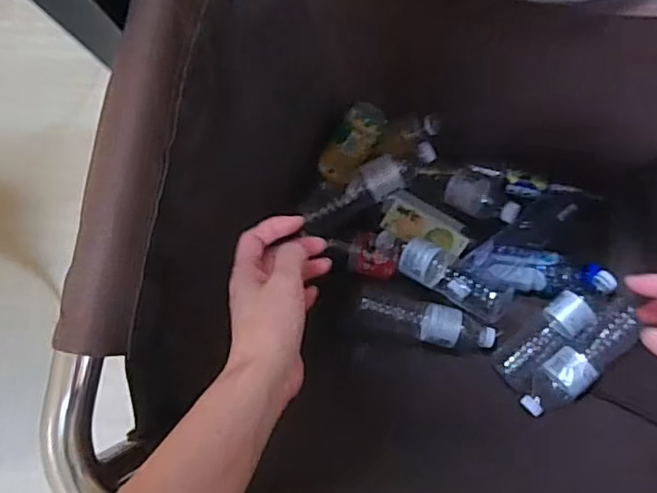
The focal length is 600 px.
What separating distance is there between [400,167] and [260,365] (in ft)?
1.896

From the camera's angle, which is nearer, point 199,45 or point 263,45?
point 199,45

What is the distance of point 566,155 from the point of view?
985 millimetres

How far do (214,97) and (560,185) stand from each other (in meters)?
0.655

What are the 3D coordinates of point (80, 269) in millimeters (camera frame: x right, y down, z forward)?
(-160, 15, 389)

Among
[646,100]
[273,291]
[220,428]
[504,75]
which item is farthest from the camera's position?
[504,75]

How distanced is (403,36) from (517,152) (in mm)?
272

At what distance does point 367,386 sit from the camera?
0.990 meters

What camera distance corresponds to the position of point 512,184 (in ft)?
3.209

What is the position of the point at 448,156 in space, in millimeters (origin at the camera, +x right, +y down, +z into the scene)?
(208, -156, 1048)

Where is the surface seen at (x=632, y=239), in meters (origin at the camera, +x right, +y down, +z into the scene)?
(0.482, -0.012, 0.960)

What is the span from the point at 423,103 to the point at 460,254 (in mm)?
271

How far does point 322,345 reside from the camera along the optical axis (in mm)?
1014

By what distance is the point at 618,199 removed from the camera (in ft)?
3.145

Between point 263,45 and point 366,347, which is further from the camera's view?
point 366,347

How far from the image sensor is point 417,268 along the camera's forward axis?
87.3cm

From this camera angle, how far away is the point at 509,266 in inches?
37.33

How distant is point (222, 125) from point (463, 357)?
1.930 feet

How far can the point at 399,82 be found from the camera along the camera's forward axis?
100.6 cm

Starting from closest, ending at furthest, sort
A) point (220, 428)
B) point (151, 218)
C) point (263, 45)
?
point (220, 428) < point (151, 218) < point (263, 45)

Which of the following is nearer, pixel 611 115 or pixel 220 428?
pixel 220 428

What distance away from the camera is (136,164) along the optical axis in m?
0.412

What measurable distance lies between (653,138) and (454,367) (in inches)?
17.93
